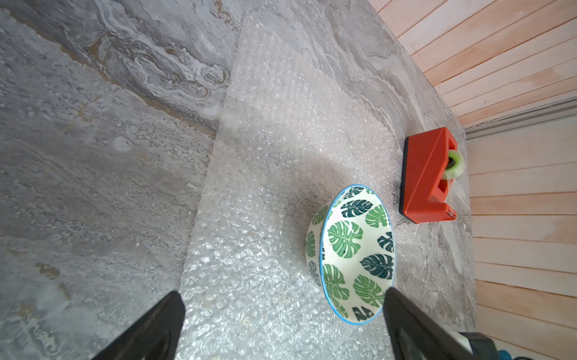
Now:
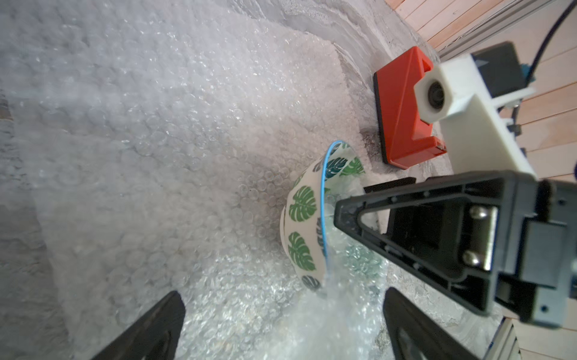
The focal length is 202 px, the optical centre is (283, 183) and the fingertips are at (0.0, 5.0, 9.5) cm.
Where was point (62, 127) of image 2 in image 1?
[207, 132]
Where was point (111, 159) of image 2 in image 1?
[227, 160]
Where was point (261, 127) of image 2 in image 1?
[316, 162]
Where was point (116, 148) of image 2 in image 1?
[231, 153]
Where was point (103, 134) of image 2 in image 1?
[227, 142]
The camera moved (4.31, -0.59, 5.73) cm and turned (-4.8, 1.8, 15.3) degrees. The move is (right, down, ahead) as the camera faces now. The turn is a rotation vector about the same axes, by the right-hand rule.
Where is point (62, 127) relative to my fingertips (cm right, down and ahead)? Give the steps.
In image 1: (207, 132)
Lens distortion: small
Corrected for the turn = (207, 132) rotated by (4.8, -1.8, -15.3) degrees = (185, 137)
Parallax in x = 185 − 62 = 123 px
Pixels from centre = 185 − 283 = -98 px
Depth = (focal length × move right − pixels from centre × move ahead) ÷ parallax = (202 × 4.31 − (-98) × 5.73) ÷ 123 = (870.62 − (-561.54)) ÷ 123 = 1432.16 ÷ 123 = 11.6 cm
Right of the camera = (x − centre x) × depth ÷ focal length = (62 − 283) × 11.6 ÷ 202 = -12.7 cm
Down from the camera = (y − centre y) × depth ÷ focal length = (127 − 183) × 11.6 ÷ 202 = -3.2 cm
Offset = (right, down, depth) − fingertips = (-12.7, -3.2, 11.6) − (0.0, 5.0, 9.5) = (-12.7, -8.2, 2.1) cm
Between the fingers? no
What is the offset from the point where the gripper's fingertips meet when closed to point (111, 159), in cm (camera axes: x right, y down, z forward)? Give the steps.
In image 1: (227, 160)
Lens distortion: small
Corrected for the turn = (227, 160) rotated by (4.8, -1.8, -15.3) degrees = (213, 159)
Parallax in x = 213 − 111 = 102 px
Pixels from centre = 213 − 283 = -70 px
Depth = (focal length × move right − pixels from centre × move ahead) ÷ parallax = (202 × 4.31 − (-70) × 5.73) ÷ 102 = (870.62 − (-401.1)) ÷ 102 = 1271.72 ÷ 102 = 12.5 cm
Right of the camera = (x − centre x) × depth ÷ focal length = (111 − 283) × 12.5 ÷ 202 = -10.6 cm
Down from the camera = (y − centre y) × depth ÷ focal length = (159 − 183) × 12.5 ÷ 202 = -1.5 cm
Offset = (right, down, depth) − fingertips = (-10.6, -1.5, 12.5) − (0.0, 5.0, 9.5) = (-10.6, -6.5, 3.0) cm
Between the fingers? no
